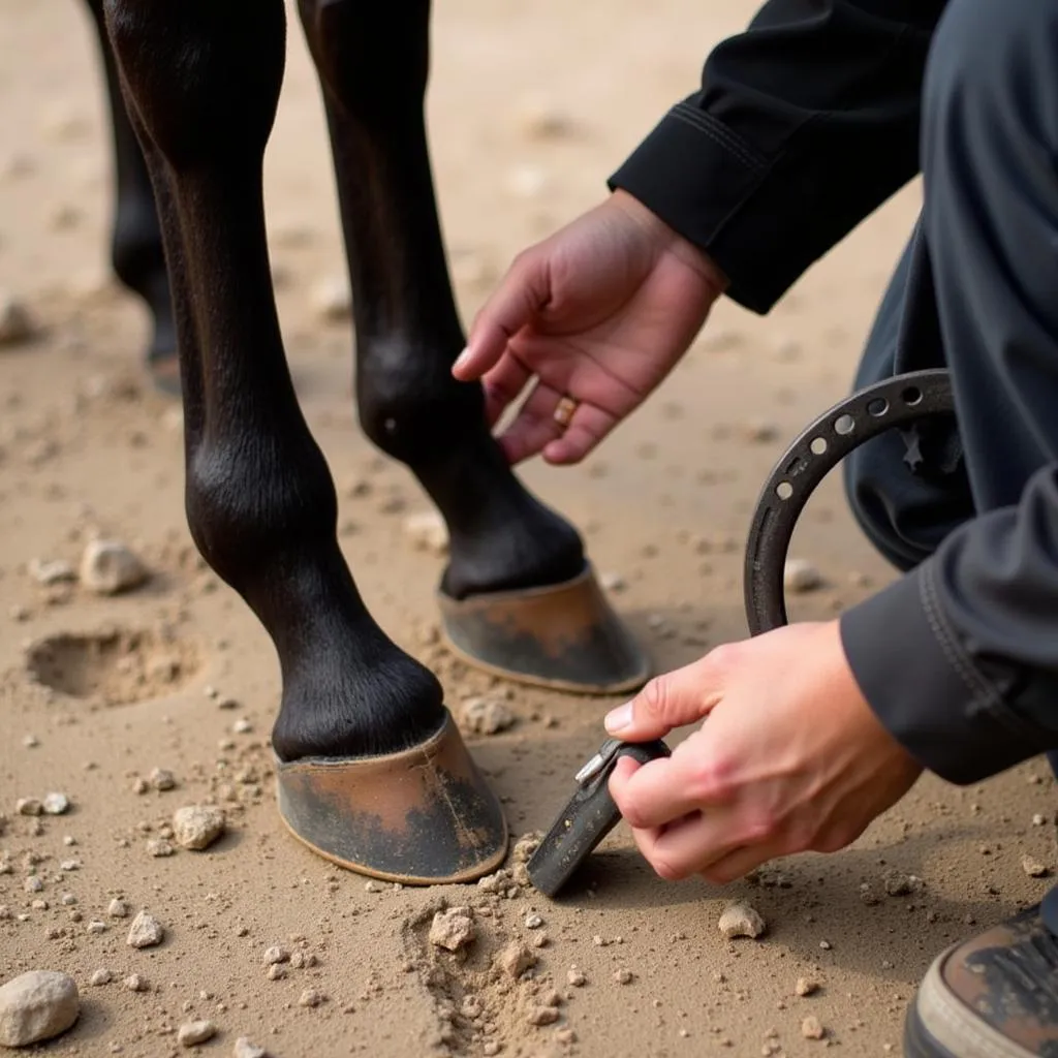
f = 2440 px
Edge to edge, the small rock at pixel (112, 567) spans 0.04 metres.
